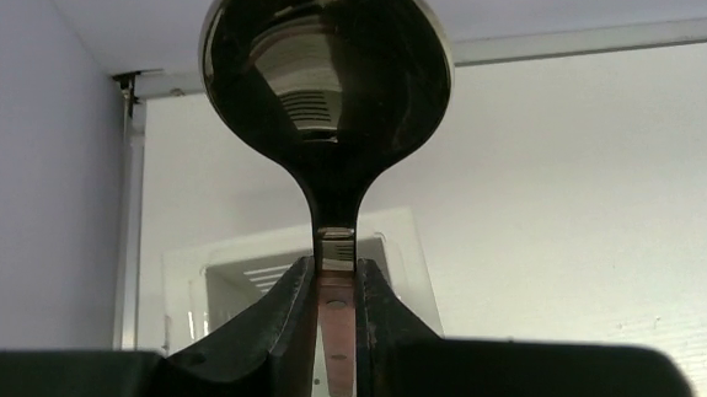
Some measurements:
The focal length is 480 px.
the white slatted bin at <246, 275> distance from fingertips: 6.5 cm
